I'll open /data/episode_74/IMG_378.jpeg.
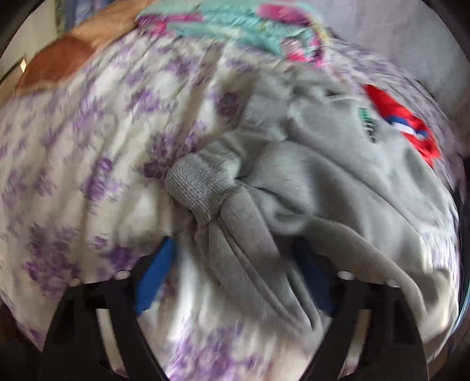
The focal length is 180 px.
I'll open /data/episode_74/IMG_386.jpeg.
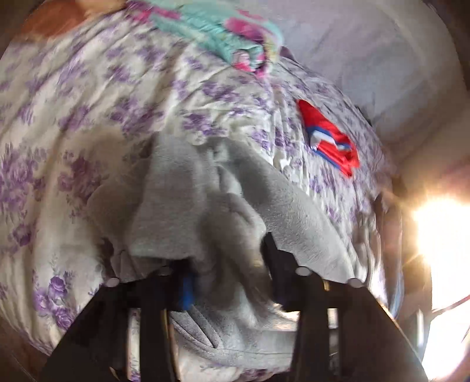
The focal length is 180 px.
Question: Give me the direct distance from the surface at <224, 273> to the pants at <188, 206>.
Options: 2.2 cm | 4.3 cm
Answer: 4.3 cm

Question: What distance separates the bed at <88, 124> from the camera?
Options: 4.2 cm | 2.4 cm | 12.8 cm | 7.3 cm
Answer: 12.8 cm

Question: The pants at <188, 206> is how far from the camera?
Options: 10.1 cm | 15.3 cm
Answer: 10.1 cm

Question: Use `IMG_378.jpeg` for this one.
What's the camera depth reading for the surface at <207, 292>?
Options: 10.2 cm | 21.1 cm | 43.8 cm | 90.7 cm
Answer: 10.2 cm

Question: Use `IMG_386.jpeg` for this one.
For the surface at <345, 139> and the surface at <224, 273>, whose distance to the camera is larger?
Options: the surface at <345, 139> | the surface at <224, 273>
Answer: the surface at <345, 139>

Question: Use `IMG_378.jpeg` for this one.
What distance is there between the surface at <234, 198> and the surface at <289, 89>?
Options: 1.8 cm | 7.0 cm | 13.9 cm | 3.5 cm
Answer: 13.9 cm

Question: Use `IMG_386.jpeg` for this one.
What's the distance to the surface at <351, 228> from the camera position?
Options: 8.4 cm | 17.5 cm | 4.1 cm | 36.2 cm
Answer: 36.2 cm

